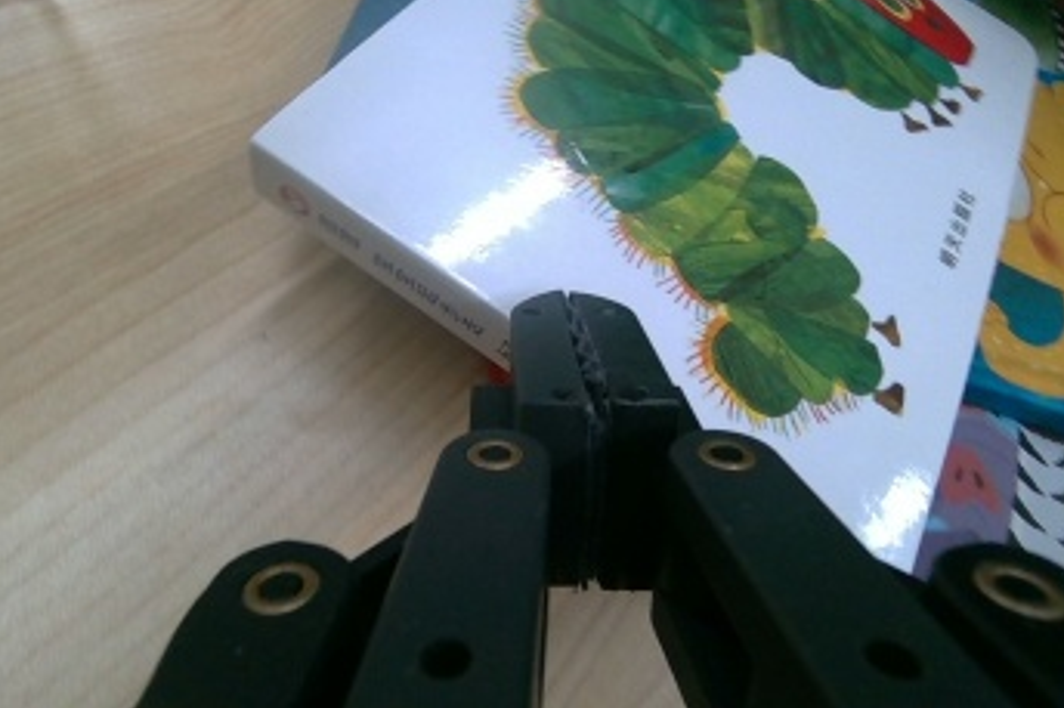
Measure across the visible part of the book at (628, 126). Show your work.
True size ≈ 12.9 cm
Edge pixels: (405, 12), (981, 307)
Apparent size = sqrt((981 - 405)^2 + (307 - 12)^2) = 647 px
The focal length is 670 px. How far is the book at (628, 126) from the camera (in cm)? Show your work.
Distance = focal length * true size / apparent size = 670 * 12.9 / 647 = 13.4 cm
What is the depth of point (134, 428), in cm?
12.7
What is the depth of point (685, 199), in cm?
12.6
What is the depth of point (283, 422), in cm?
13.4
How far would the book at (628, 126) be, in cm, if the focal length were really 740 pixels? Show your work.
Distance = focal length * true size / apparent size = 740 * 12.9 / 647 = 14.8 cm
